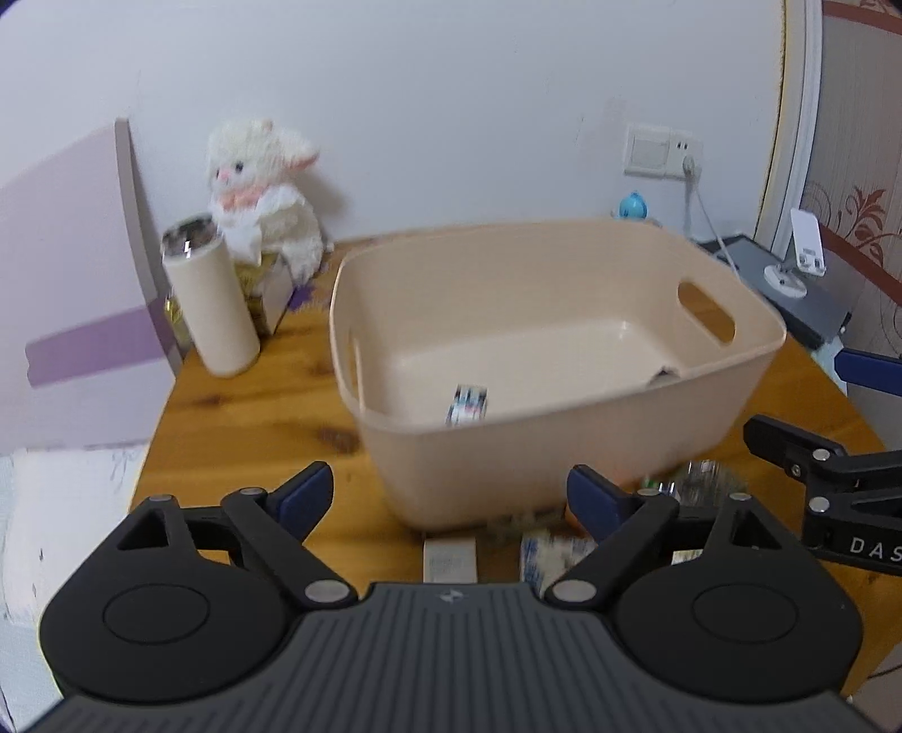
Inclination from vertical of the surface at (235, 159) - 18°
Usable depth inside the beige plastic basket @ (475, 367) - 11.4 cm
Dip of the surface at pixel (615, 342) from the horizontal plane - 2°
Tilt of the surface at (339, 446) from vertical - 90°
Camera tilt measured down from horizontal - 41°
